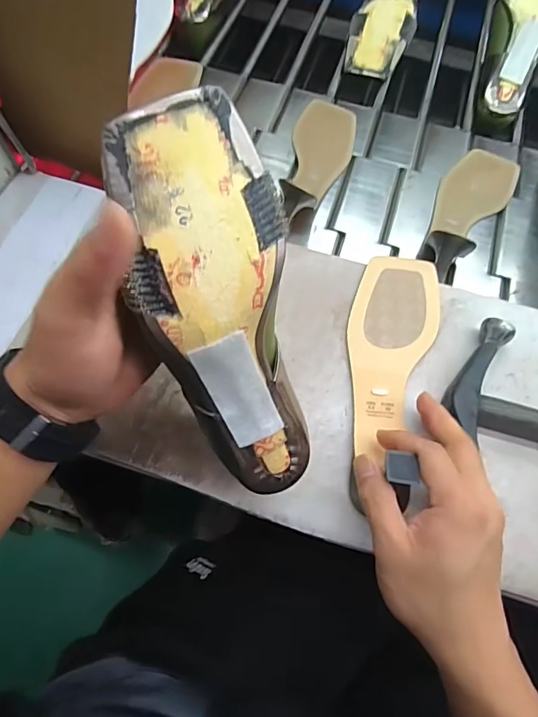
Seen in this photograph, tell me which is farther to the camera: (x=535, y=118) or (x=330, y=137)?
(x=535, y=118)

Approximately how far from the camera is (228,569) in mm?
509

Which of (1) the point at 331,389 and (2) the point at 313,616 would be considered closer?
(1) the point at 331,389

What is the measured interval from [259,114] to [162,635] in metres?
0.623

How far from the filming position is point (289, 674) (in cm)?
45.8

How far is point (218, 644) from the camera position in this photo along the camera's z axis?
478 millimetres

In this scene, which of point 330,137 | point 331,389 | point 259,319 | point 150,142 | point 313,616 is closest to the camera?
point 150,142

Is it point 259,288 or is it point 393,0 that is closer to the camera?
point 259,288

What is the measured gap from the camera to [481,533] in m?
0.292

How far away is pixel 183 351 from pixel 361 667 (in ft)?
1.291

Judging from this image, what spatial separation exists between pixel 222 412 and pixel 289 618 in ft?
1.020

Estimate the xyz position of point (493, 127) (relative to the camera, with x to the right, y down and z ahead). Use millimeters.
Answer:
(312, -323, 642)

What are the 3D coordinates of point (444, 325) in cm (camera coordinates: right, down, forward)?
(16.3, -3.1, 43.7)

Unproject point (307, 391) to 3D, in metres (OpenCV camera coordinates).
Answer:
(0.033, 0.028, 0.406)

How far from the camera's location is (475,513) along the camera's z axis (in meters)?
0.295

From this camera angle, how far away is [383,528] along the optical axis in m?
0.312

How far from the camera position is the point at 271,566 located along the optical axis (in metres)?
0.507

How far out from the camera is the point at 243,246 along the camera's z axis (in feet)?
0.759

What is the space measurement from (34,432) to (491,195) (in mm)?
566

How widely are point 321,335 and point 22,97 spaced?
1.130 feet

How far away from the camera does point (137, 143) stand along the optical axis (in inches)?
8.45

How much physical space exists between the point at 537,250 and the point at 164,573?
55.7cm

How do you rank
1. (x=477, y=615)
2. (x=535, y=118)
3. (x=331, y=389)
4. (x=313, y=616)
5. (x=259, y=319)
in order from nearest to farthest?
(x=259, y=319) → (x=477, y=615) → (x=331, y=389) → (x=313, y=616) → (x=535, y=118)
